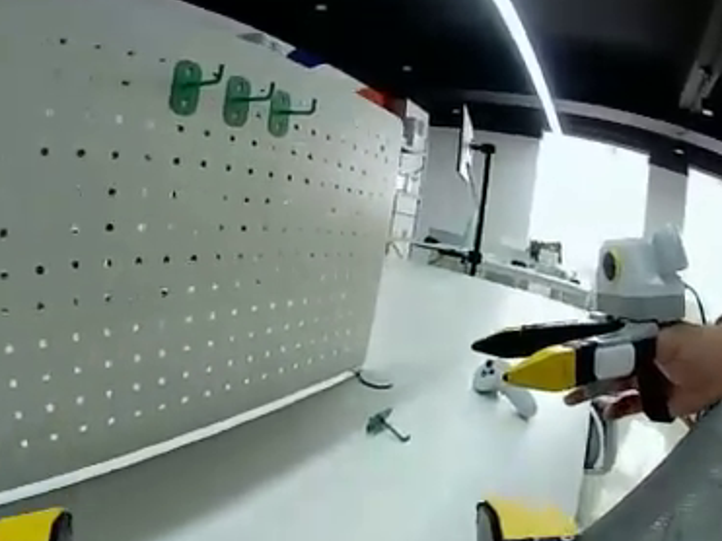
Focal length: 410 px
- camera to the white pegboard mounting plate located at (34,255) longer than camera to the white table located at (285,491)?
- no
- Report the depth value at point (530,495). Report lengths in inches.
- 14 inches
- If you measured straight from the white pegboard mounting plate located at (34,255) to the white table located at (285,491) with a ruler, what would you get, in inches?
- 11 inches
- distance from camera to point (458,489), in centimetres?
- 36 centimetres
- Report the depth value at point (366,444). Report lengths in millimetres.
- 413 millimetres
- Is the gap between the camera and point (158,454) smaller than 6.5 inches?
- no
